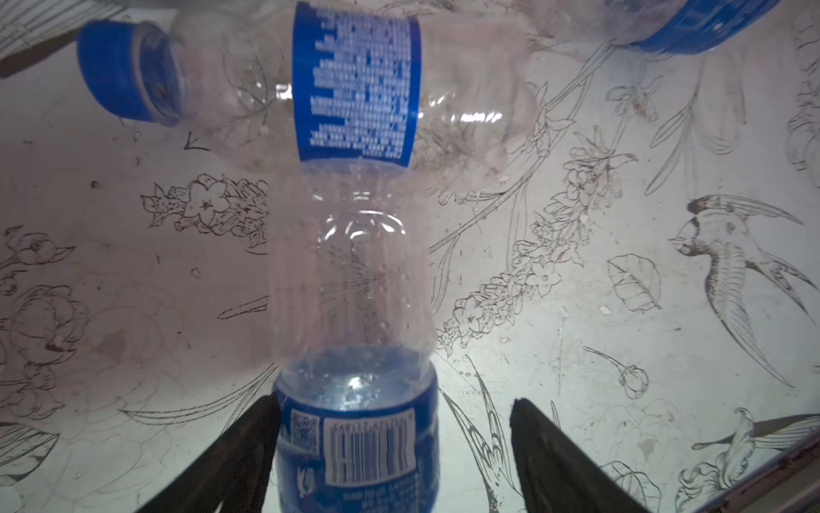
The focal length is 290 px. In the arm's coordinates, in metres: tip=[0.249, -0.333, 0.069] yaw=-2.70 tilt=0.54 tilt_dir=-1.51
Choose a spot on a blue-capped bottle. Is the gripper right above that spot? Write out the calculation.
Blue-capped bottle: pixel (350, 84)
Spot straight below the gripper: (396, 414)
Gap right in the picture ≈ -0.015 m
Gap up in the picture ≈ 0.100 m
Picture right, in the arm's axes = (cos(yaw), sin(yaw)) = (cos(-2.70), sin(-2.70)) = (-0.904, -0.427)
Picture up, in the arm's axes = (-sin(yaw), cos(yaw)) = (0.427, -0.904)
Move = gap right × picture right + gap up × picture up = -0.015 × (-0.904, -0.427) + 0.100 × (0.427, -0.904) = (0.056, -0.084) m
New position = tip + move = (0.249, -0.333) + (0.056, -0.084) = (0.305, -0.417) m
Distance to move = √(0.056² + (-0.084)²) = 0.101 m
Lined up (within 0.02 m)? 0.101 ≥ 0.02, so no
